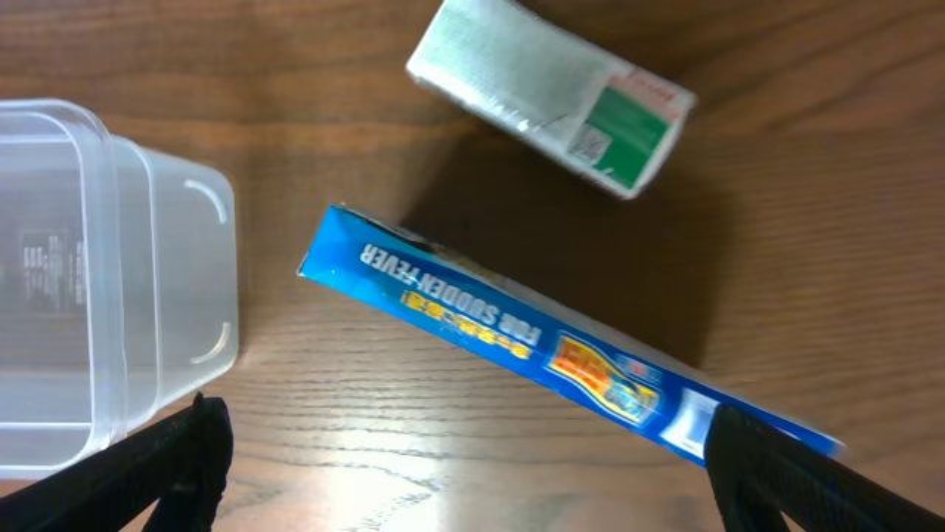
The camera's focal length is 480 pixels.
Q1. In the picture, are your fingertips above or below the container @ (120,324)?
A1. below

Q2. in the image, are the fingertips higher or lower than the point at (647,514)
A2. higher

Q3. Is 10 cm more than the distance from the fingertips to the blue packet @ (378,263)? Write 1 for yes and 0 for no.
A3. 1

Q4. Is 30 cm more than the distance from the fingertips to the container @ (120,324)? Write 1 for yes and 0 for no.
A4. 1

